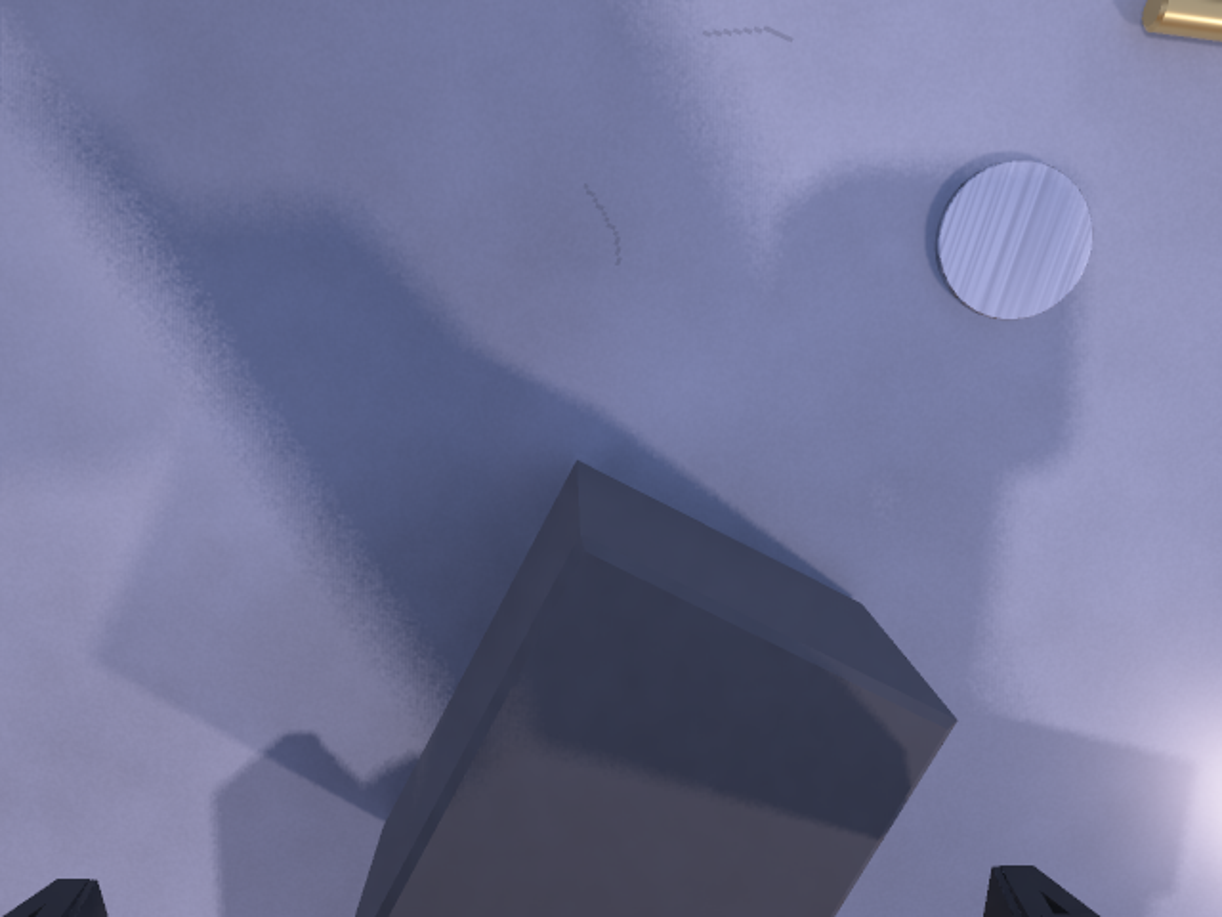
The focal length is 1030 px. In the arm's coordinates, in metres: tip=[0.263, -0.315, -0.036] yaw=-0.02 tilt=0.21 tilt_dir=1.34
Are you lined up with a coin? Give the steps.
Coin: pixel (1014, 239)
Spot straight below the gripper: (546, 866)
Gap right in the image: about 0.075 m
Gap up in the image: about 0.079 m
Image right, in the arm's axes = (cos(yaw), sin(yaw)) = (cos(-0.02), sin(-0.02)) = (1.000, -0.020)
Image up, in the arm's axes = (-sin(yaw), cos(yaw)) = (0.020, 1.000)
Move = gap right * image right + gap up * image up = 0.075 * (1.000, -0.020) + 0.079 * (0.020, 1.000) = (0.077, 0.077) m
Goal = tip + move = (0.263, -0.315) + (0.077, 0.077) = (0.340, -0.238) m
Distance to move = sqrt(0.077^2 + 0.077^2) = 0.109 m
Lined up (within 0.02 m)? 0.109 >= 0.02, so no
